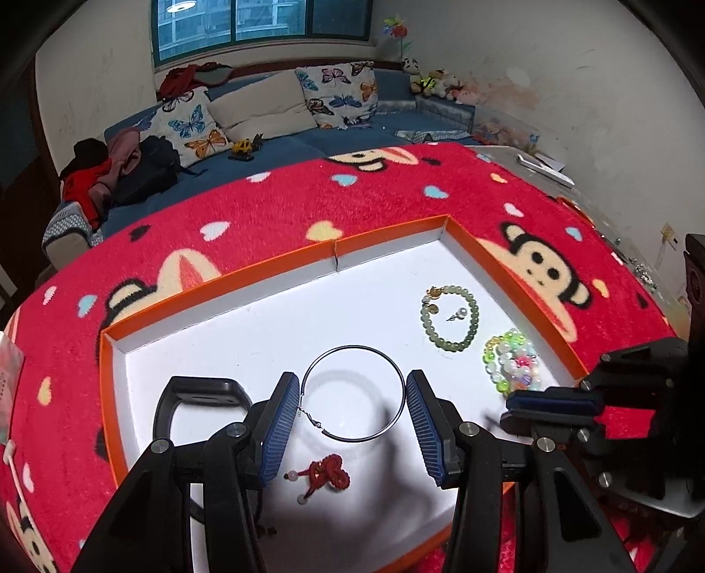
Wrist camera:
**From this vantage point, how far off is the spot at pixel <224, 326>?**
17.1 centimeters

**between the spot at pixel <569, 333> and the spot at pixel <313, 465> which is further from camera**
The spot at pixel <569, 333>

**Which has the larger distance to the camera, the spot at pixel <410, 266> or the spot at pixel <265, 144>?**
The spot at pixel <265, 144>

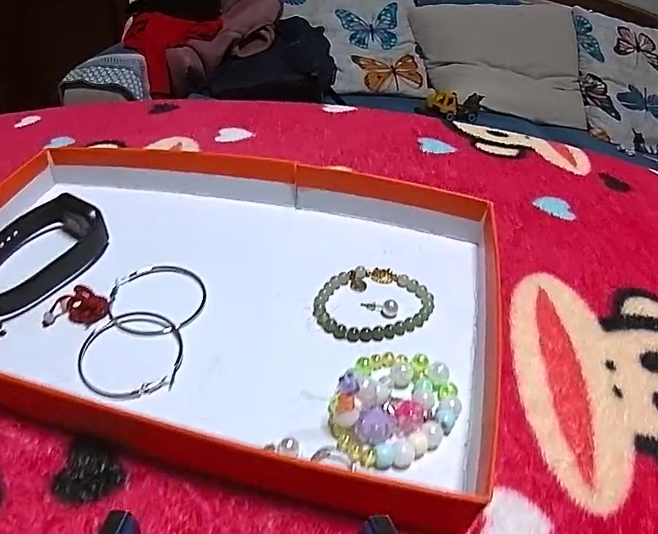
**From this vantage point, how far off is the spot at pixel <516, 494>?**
17.6 centimeters

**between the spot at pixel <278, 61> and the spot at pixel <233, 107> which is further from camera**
The spot at pixel <278, 61>

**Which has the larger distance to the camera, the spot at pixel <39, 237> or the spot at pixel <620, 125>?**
The spot at pixel <620, 125>

